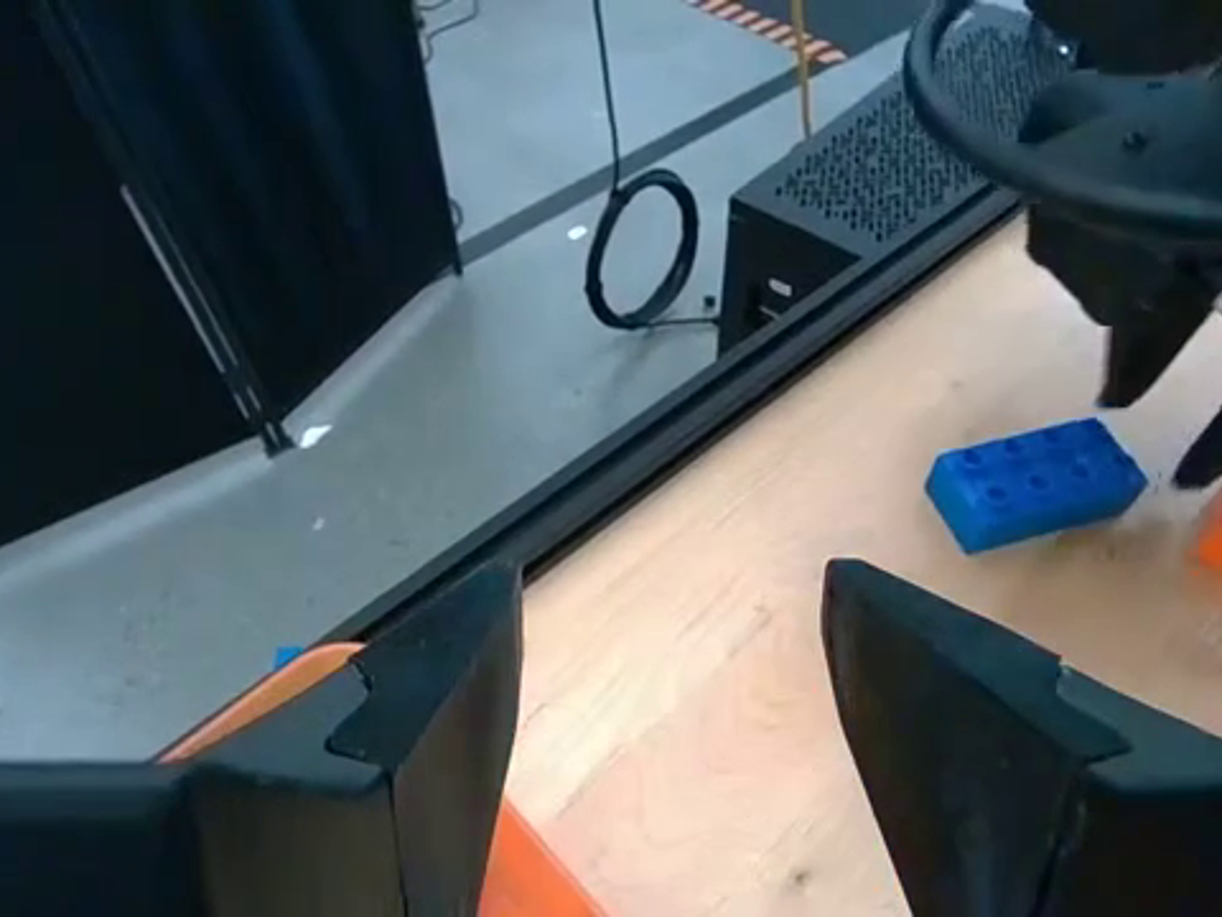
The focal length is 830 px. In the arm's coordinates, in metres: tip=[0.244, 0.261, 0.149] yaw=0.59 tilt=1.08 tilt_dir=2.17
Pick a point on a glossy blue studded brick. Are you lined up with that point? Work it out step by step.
Glossy blue studded brick: pixel (1042, 482)
Spot straight below the gripper: (653, 912)
Offset right in the picture ≈ 0.139 m
Offset up in the picture ≈ 0.123 m
Picture right, in the arm's axes = (cos(yaw), sin(yaw)) = (cos(0.59), sin(0.59)) = (0.831, 0.556)
Picture up, in the arm's axes = (-sin(yaw), cos(yaw)) = (-0.556, 0.831)
Move = offset right × picture right + offset up × picture up = 0.139 × (0.831, 0.556) + 0.123 × (-0.556, 0.831) = (0.047, 0.179) m
Target = tip + move = (0.244, 0.261) + (0.047, 0.179) = (0.291, 0.440) m
Distance to move = √(0.047² + 0.179²) = 0.185 m
Lined up (within 0.02 m)? 0.185 ≥ 0.02, so no
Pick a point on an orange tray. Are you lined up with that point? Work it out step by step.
Orange tray: pixel (528, 877)
Spot straight below the gripper: (653, 912)
Offset right in the picture ≈ -0.029 m
Offset up in the picture ≈ -0.002 m
Picture right, in the arm's axes = (cos(yaw), sin(yaw)) = (cos(0.59), sin(0.59)) = (0.831, 0.556)
Picture up, in the arm's axes = (-sin(yaw), cos(yaw)) = (-0.556, 0.831)
Move = offset right × picture right + offset up × picture up = -0.029 × (0.831, 0.556) + (-0.002) × (-0.556, 0.831) = (-0.023, -0.018) m
Target = tip + move = (0.244, 0.261) + (-0.023, -0.018) = (0.221, 0.243) m
Distance to move = √((-0.023)² + (-0.018)²) = 0.029 m
Lined up (within 0.02 m)? 0.029 ≥ 0.02, so no
